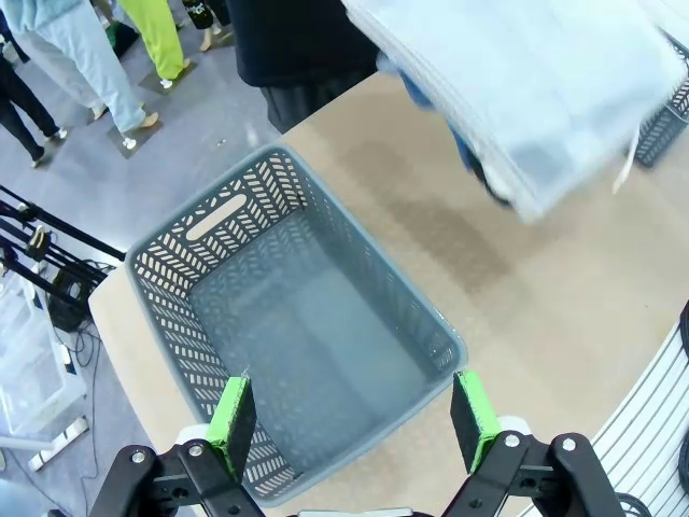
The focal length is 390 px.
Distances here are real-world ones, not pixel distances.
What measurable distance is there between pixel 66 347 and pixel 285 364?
1533 millimetres

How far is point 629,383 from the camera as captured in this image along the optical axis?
0.36 m

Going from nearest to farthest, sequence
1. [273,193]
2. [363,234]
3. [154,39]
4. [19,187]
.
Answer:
[363,234] → [273,193] → [154,39] → [19,187]

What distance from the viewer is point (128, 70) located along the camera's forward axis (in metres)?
2.26

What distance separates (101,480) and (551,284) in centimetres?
178.5

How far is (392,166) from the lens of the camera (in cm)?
52.3

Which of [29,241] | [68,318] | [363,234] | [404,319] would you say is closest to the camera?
[363,234]

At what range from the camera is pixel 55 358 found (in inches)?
52.29

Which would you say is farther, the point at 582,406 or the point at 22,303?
the point at 22,303

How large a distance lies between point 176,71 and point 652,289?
2.46 m

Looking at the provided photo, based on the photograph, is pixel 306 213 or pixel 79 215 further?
pixel 79 215

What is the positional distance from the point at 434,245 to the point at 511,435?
0.39 m

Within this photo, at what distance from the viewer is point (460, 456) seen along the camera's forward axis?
1.231ft

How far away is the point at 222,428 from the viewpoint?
10.7 centimetres

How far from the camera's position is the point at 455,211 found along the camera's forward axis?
48.3cm

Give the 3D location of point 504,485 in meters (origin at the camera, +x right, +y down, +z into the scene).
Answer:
(0.040, 0.055, 0.079)

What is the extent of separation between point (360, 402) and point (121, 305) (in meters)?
0.37

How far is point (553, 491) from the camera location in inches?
3.29

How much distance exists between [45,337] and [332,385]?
69.81 inches

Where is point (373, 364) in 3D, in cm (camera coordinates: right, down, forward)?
(3.3, 11.6, 42.5)

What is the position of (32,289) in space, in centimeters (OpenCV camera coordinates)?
(-158.3, 14.6, 153.0)

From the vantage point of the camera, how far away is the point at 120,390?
1398 mm

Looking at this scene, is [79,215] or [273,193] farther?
[79,215]
